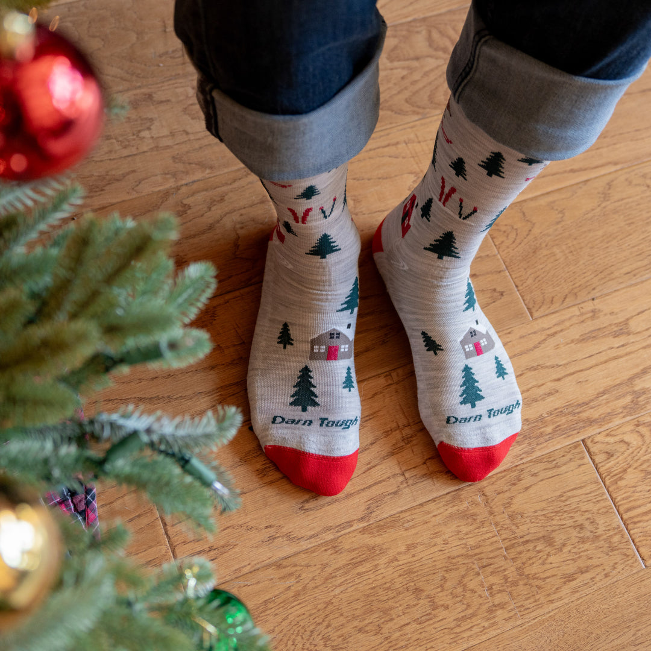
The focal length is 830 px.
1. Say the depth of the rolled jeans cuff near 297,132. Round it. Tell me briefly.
0.64 m or so.
